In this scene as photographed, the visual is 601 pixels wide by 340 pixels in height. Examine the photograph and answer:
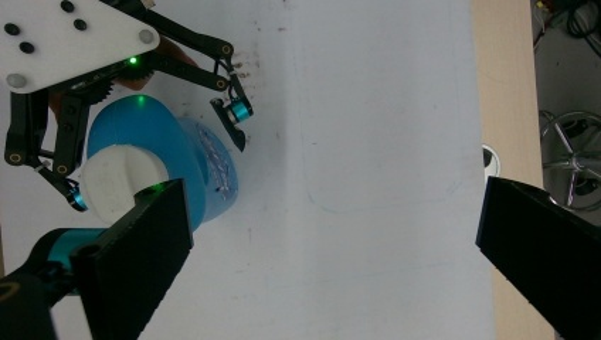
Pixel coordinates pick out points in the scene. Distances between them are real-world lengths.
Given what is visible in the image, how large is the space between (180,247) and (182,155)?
0.085 metres

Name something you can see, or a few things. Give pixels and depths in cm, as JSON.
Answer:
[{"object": "bottle", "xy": [180, 152], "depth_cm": 16.3}]

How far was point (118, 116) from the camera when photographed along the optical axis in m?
0.159

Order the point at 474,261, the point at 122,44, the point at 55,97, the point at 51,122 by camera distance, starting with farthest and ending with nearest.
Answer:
1. the point at 474,261
2. the point at 51,122
3. the point at 55,97
4. the point at 122,44

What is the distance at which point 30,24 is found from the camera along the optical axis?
0.134 m

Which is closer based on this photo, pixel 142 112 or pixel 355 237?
pixel 142 112

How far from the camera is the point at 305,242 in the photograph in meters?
0.325

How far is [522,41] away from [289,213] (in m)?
0.347

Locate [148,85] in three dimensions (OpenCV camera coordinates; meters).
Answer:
(-0.154, -0.085, 0.311)

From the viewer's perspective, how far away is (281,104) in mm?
323

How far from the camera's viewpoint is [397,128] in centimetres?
33.5

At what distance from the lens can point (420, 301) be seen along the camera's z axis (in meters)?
0.334

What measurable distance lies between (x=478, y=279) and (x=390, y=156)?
170 mm

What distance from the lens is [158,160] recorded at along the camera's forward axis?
0.471 feet

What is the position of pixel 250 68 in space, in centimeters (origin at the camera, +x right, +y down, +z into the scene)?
(-5.2, -10.5, 32.0)

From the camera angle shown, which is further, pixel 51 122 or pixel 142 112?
pixel 51 122

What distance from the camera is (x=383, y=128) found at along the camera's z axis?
1.095ft

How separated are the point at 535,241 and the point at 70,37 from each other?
0.642 ft
